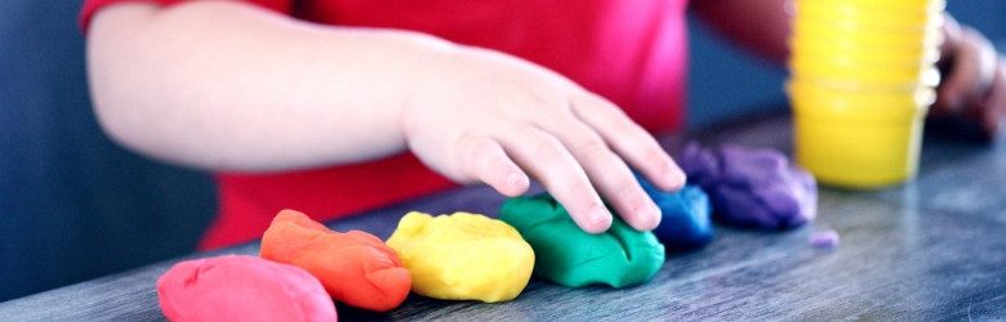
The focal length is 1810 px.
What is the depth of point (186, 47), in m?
0.699
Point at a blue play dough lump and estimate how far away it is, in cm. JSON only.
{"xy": [681, 217], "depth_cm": 62.8}
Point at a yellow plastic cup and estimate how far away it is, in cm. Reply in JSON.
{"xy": [860, 72], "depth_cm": 71.5}
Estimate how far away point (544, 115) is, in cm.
63.0
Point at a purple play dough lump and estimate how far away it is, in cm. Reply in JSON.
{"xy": [752, 186], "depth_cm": 67.4}
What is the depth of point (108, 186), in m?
0.877
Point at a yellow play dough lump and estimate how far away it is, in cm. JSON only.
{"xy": [463, 256], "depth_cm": 58.2}
